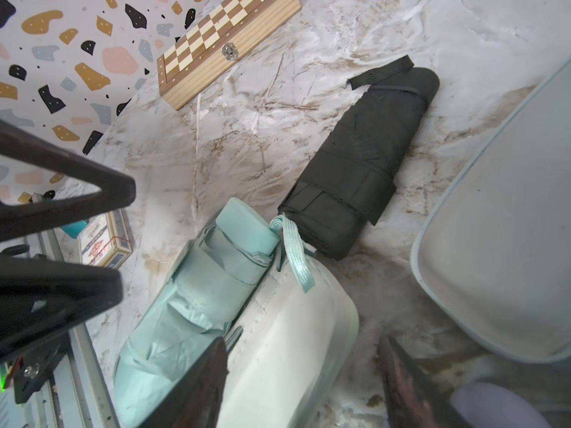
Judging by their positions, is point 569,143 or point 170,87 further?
point 170,87

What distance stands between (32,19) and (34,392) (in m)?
0.55

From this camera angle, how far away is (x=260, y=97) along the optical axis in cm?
30.9

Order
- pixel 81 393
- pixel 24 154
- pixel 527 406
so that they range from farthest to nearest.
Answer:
pixel 81 393, pixel 24 154, pixel 527 406

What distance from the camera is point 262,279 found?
192mm

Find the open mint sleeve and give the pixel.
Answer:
[299, 352]

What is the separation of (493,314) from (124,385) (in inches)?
8.97

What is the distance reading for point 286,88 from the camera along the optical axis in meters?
0.29

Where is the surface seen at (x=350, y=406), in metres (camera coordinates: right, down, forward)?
(0.040, 0.109, 0.144)

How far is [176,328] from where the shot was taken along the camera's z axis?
165 millimetres

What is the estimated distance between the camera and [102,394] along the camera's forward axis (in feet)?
0.81

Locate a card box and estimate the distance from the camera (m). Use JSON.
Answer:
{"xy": [105, 244], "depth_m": 0.305}

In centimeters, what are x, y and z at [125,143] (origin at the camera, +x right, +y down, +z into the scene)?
(-27.3, -11.4, 43.6)

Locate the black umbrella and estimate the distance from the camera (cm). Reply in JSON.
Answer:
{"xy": [358, 163], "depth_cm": 16.4}

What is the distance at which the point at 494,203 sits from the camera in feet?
0.48

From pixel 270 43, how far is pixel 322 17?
7.9cm

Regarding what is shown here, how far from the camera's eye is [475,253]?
141 millimetres

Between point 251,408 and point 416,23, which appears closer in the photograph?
point 251,408

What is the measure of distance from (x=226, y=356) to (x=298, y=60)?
0.31m

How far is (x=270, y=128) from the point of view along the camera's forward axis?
0.909 ft
